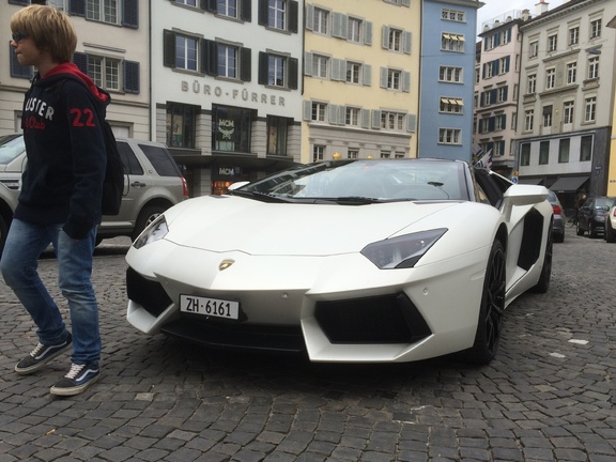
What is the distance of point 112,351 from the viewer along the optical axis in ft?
11.2

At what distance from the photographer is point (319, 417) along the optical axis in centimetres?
248

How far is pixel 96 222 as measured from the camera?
272 cm

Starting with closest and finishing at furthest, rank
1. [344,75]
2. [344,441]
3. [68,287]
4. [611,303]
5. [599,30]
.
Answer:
[344,441]
[68,287]
[611,303]
[344,75]
[599,30]

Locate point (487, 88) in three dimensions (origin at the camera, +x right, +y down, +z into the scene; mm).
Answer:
(16856, -13437, 53875)

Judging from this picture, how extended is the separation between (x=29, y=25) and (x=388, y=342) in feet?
7.17

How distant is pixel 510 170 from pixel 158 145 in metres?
47.3

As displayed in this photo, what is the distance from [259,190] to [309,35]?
29.9 meters

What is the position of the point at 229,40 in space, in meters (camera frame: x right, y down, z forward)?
(-3.91, -9.50, 28.52)

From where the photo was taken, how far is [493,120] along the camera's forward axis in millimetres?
53093

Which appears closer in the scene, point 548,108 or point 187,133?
point 187,133

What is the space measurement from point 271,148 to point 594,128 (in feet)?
77.3

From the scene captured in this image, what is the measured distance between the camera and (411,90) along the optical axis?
37.3m

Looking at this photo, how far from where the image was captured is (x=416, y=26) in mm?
37612

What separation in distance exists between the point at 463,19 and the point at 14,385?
4227cm

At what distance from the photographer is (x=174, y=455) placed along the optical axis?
2132 mm

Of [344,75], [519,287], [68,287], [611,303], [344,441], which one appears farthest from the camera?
[344,75]

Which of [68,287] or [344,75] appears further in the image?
[344,75]

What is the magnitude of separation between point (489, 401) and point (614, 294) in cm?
379

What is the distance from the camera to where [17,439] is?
7.38 feet

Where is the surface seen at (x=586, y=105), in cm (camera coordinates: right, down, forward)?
(1986, -896, 4081)

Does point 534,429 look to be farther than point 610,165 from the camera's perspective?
No

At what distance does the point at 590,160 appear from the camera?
39870mm
